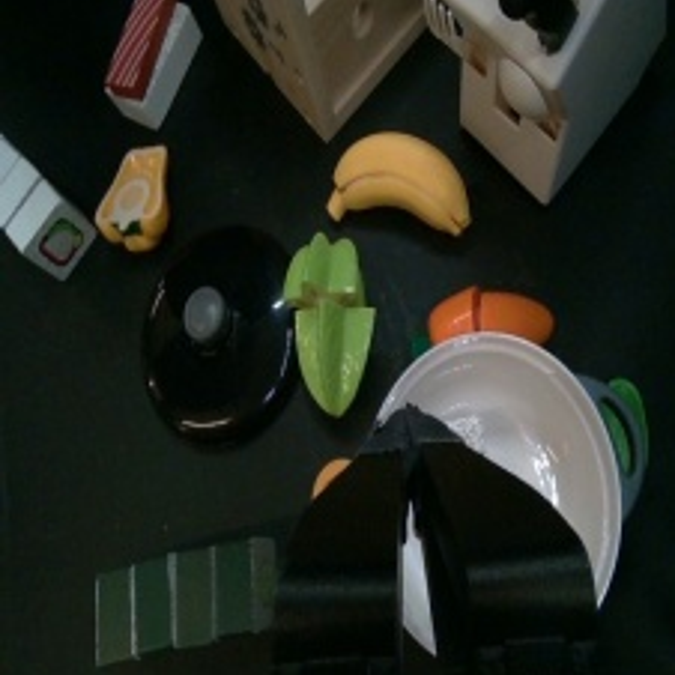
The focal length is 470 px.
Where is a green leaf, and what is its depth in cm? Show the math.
Location: (330, 318)
Opposite edges: (298, 331), (374, 316)
Size in pixels = sqrt((374 - 298)^2 + (331 - 316)^2) = 77 px
Actual size ≈ 4.5 cm
Distance from the camera = focal length * actual size / size in pixels = 470 * 4.5 / 77 = 27.5 cm
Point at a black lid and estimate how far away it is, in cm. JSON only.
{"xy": [213, 330], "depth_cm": 28.1}
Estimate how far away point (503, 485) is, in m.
0.094
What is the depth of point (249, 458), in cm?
29.3
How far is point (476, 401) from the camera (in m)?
0.246
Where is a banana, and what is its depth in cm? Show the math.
Location: (398, 180)
Opposite edges: (337, 171), (464, 188)
Size in pixels = sqrt((464 - 337)^2 + (188 - 171)^2) = 128 px
Actual size ≈ 8.4 cm
Distance from the camera = focal length * actual size / size in pixels = 470 * 8.4 / 128 = 30.8 cm
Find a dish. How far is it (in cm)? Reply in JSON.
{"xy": [524, 443], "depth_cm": 24.8}
